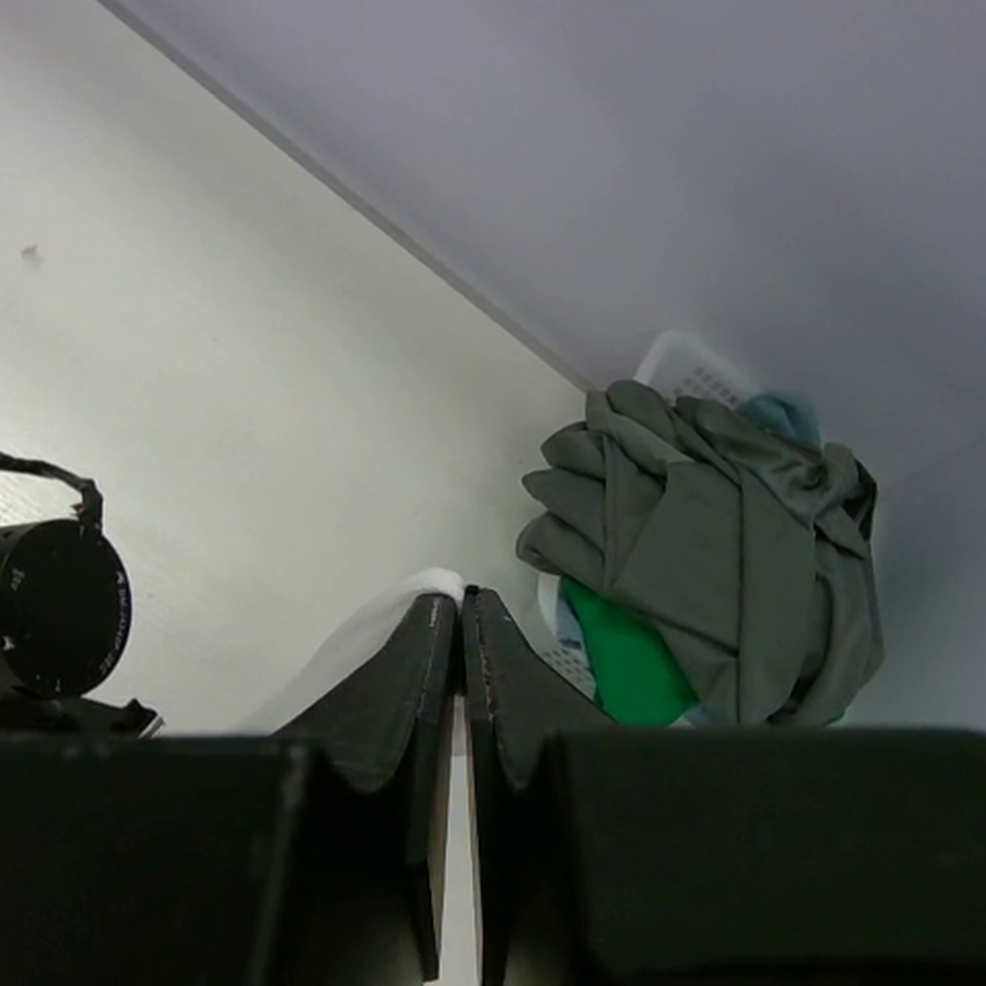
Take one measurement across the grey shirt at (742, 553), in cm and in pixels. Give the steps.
True size ≈ 24.7 cm
Opposite edges: (584, 420), (877, 666)
Size in pixels = √((877 − 584)² + (666 − 420)²) = 383 px
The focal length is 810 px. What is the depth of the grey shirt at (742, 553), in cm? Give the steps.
Distance from the camera = focal length × true size / size in pixels = 810 × 24.7 / 383 = 52.2 cm
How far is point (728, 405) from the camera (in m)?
0.732
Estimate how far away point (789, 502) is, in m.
0.518
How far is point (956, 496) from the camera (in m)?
0.652
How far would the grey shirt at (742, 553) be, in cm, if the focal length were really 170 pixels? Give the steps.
Distance from the camera = focal length × true size / size in pixels = 170 × 24.7 / 383 = 11.0 cm
